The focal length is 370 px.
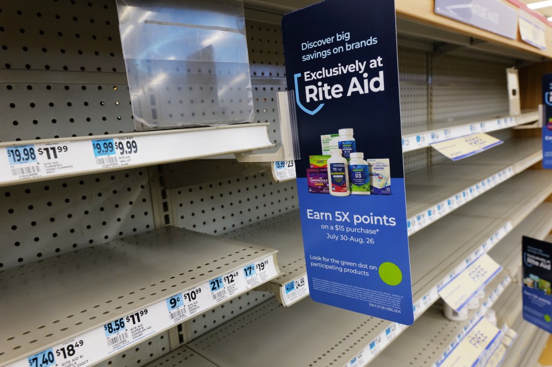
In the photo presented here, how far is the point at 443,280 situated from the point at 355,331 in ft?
1.60

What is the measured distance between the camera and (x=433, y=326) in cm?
182

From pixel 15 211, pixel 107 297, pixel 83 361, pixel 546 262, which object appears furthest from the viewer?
pixel 546 262

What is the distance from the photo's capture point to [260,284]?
87 cm

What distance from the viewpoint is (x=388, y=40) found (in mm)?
611

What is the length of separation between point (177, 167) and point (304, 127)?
0.52m

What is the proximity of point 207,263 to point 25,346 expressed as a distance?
38 centimetres

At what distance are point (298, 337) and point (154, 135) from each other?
2.99ft

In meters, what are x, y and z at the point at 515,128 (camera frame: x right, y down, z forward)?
(2.39, -0.55, 3.67)

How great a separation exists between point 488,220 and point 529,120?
727 mm

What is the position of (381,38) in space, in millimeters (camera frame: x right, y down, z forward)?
(178, -245, 620)

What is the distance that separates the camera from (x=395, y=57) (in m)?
0.60

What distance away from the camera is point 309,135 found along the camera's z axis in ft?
2.43

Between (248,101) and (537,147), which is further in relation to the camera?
(537,147)

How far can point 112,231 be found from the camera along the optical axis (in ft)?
3.61

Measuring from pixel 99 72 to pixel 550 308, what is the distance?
8.57ft

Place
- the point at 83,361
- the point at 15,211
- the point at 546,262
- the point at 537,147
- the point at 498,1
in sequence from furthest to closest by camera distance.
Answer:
the point at 537,147
the point at 546,262
the point at 498,1
the point at 15,211
the point at 83,361

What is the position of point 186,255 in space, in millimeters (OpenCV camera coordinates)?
(-231, 185, 946)

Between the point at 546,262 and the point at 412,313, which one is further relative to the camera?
the point at 546,262

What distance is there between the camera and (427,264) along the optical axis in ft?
5.62

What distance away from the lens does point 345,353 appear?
1.17 meters

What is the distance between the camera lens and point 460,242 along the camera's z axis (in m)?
1.94

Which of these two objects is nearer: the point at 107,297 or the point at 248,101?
the point at 107,297
